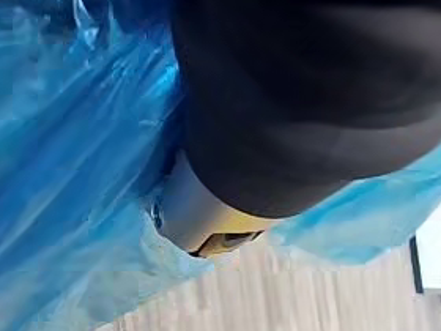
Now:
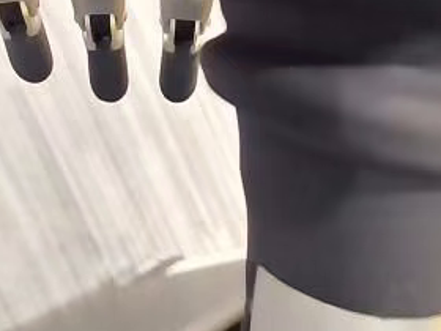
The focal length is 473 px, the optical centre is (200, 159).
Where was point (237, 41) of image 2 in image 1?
on the gripper
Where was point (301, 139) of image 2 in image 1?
on the gripper
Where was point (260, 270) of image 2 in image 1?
on the gripper
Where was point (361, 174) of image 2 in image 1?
on the gripper
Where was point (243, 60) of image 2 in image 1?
on the gripper
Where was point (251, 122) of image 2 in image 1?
on the gripper
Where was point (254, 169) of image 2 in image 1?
on the gripper
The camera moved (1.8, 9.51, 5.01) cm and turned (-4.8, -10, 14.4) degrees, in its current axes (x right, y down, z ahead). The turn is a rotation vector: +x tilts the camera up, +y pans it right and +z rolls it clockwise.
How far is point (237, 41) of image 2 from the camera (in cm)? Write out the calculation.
Match in image 1: it moves with the camera, so can't triangulate
Depth by eye: about 6.9 cm
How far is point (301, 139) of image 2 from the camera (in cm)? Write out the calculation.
Match in image 1: it moves with the camera, so can't triangulate
Depth by eye: about 6.7 cm
